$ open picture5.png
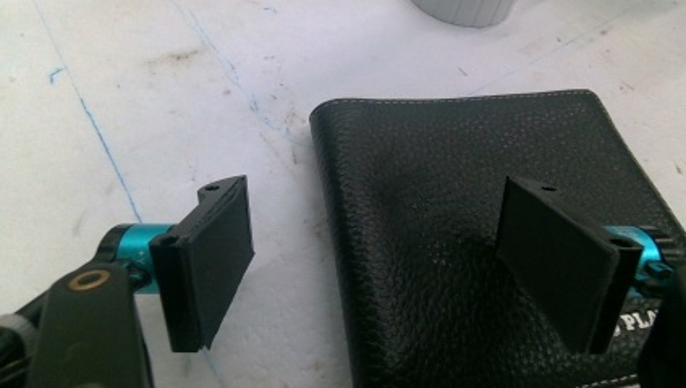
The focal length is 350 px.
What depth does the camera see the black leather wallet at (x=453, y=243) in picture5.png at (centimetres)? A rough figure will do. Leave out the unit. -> 10
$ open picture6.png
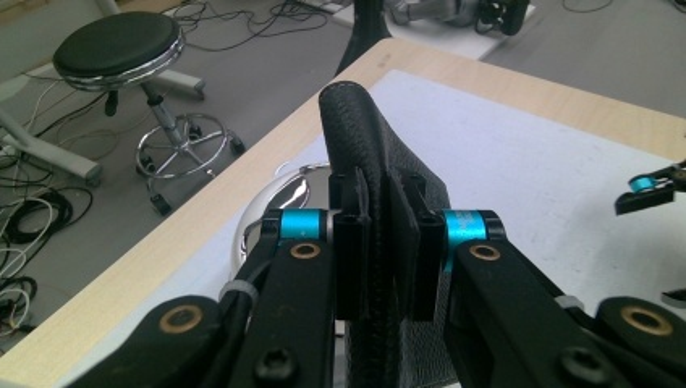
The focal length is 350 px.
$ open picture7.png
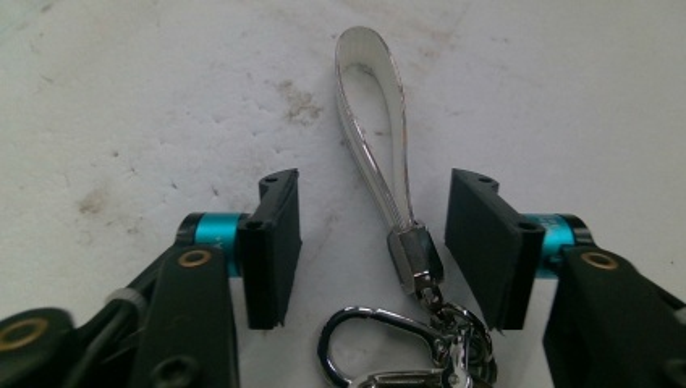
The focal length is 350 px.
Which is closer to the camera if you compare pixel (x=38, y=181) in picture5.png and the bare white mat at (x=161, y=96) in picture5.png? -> pixel (x=38, y=181) in picture5.png
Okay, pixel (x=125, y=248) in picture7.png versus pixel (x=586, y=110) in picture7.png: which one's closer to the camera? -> pixel (x=125, y=248) in picture7.png
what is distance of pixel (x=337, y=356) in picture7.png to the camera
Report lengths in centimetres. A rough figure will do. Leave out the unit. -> 10
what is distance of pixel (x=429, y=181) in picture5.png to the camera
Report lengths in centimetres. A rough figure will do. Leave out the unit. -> 11
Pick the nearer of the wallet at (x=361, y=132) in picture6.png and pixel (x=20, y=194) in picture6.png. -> wallet at (x=361, y=132) in picture6.png
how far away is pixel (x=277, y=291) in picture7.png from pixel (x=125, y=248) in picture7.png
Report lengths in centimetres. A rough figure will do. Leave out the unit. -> 6
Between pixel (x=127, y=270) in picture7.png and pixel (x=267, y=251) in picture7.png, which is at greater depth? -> pixel (x=127, y=270) in picture7.png
